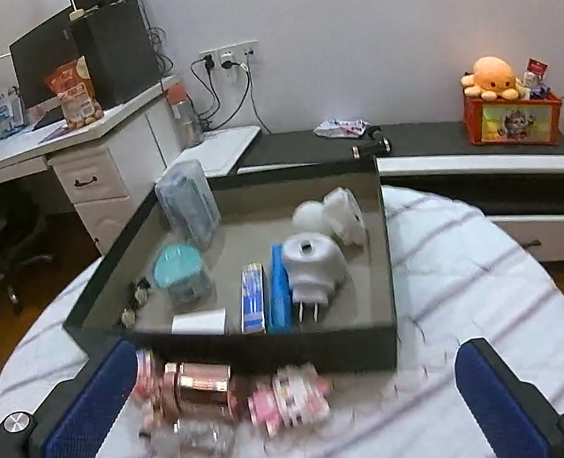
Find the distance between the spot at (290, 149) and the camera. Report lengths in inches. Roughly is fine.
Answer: Depth: 53 in.
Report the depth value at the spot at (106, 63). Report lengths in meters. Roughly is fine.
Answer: 1.13 m.
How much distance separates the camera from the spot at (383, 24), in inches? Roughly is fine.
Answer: Somewhere near 45 in.
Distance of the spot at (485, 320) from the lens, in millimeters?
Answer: Somewhere near 263 mm.
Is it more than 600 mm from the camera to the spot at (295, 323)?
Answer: no
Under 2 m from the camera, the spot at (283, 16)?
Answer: yes
